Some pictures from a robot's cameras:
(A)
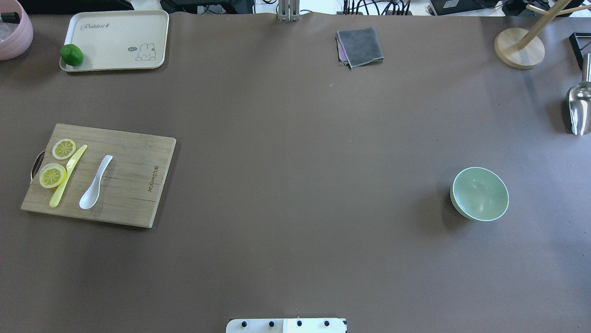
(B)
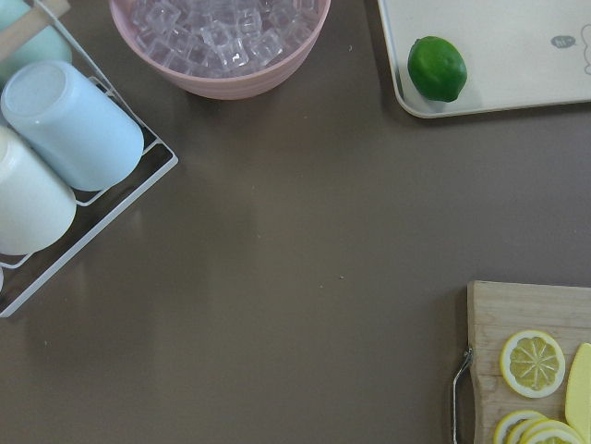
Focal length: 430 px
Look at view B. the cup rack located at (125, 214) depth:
43.3 cm
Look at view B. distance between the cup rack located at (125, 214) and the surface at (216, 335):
15.2 cm
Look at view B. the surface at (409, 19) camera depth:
48.8 cm
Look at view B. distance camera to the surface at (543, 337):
39.1 cm
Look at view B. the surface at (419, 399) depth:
39.3 cm
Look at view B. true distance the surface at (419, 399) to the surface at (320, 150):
26.0 cm
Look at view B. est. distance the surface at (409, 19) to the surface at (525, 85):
14.8 cm
